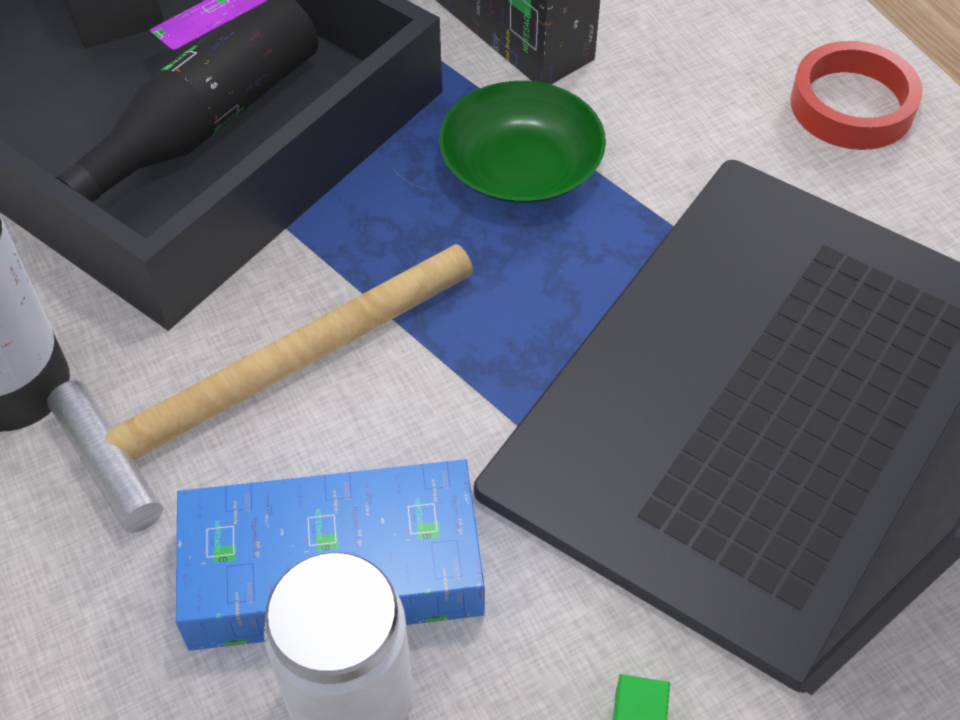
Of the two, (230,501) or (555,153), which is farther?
(555,153)

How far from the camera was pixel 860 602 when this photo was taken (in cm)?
70.3

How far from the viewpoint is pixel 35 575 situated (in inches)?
30.95

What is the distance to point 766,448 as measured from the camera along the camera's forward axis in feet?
2.697

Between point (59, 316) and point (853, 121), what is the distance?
599 mm

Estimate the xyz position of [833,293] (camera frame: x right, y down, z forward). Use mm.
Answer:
(245, -46, 895)

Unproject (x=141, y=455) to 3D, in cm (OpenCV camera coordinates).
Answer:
(-21.6, 6.1, 82.3)

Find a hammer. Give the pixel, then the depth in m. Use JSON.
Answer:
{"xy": [230, 387], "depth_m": 0.837}

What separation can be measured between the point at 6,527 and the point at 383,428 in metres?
0.243

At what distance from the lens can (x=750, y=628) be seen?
753mm

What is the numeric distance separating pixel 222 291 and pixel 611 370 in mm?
280

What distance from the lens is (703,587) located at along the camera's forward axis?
30.23 inches

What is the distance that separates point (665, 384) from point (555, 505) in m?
0.118

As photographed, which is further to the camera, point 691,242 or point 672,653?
point 691,242

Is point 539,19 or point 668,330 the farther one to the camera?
point 539,19

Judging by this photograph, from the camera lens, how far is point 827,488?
2.642ft

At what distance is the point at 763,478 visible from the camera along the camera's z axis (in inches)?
31.87

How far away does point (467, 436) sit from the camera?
84.3 cm

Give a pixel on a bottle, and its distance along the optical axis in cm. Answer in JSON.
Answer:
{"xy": [198, 94], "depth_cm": 94.7}
